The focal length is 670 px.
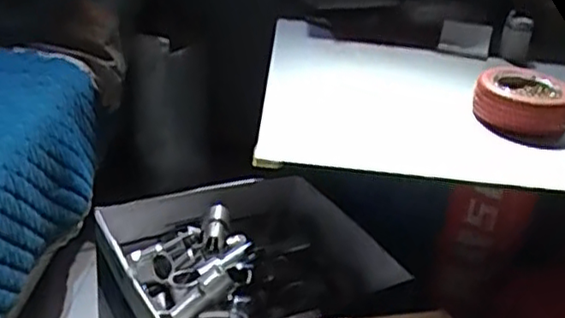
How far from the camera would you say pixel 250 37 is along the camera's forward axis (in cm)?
121.1

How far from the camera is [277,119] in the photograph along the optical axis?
33.92 inches

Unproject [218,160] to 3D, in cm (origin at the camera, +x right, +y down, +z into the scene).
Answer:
(-12.6, 0.3, 132.4)

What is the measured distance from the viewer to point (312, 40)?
1.047 metres

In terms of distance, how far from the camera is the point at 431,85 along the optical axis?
1.073 metres

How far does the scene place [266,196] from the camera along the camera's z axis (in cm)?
105.9

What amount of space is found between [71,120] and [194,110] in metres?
0.322

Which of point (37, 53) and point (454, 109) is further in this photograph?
point (454, 109)

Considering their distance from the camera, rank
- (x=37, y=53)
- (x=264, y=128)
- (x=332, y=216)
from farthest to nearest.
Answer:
(x=332, y=216), (x=37, y=53), (x=264, y=128)

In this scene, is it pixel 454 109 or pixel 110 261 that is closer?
pixel 110 261

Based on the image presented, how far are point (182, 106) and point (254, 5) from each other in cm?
22.2

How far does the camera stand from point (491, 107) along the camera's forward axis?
0.888 m

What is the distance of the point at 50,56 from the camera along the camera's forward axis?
3.055 ft

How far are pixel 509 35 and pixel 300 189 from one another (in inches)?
16.54

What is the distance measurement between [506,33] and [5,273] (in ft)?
2.697

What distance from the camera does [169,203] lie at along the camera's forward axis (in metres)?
1.014

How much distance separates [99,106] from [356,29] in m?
0.427

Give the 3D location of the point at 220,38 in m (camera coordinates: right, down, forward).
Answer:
(-0.105, -0.204, 1.134)

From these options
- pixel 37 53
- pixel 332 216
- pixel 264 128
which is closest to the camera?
pixel 264 128

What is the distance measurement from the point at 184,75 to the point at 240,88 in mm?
157

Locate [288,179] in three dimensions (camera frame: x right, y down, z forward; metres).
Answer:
(0.010, 0.032, 1.055)

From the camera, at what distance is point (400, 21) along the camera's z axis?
43.71 inches

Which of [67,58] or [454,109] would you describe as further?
[454,109]
